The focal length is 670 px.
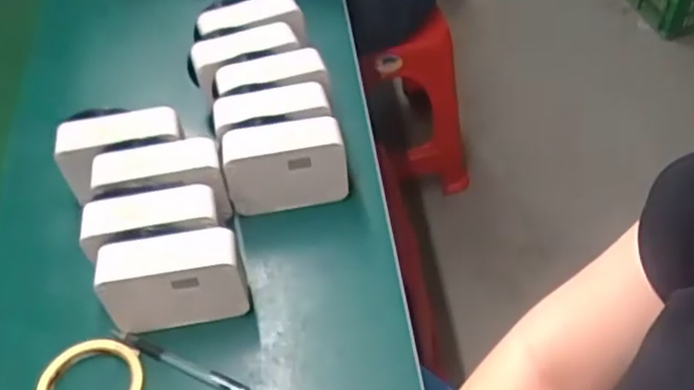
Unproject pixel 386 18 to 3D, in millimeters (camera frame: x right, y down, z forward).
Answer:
(83, -364, 1375)

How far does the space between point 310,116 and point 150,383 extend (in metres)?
0.308

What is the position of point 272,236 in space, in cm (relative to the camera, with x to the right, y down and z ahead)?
(-8.1, 4.6, 75.2)

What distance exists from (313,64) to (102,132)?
0.778 feet

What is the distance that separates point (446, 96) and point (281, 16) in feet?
2.753

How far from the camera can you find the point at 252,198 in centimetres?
74.1

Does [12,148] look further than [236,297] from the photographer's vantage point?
Yes

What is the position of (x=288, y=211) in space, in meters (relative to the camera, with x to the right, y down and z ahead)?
(-0.065, 0.019, 0.764)

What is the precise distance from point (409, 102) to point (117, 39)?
0.696 meters

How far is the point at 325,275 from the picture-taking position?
726 millimetres

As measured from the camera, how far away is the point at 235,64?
0.771 metres

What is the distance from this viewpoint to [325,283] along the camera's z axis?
0.719 meters

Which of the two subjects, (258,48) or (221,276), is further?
(258,48)

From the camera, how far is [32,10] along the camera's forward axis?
40.63 inches

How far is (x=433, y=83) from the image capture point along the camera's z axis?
59.73 inches

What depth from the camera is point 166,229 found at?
0.646 m

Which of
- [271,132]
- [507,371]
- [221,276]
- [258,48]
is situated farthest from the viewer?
[258,48]

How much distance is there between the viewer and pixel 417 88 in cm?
149.2

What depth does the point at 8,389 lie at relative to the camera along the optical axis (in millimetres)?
660

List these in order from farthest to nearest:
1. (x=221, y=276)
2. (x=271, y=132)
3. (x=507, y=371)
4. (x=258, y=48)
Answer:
1. (x=258, y=48)
2. (x=271, y=132)
3. (x=221, y=276)
4. (x=507, y=371)

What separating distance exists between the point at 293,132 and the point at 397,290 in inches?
7.90

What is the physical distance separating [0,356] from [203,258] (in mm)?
236

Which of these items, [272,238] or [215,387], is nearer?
[215,387]
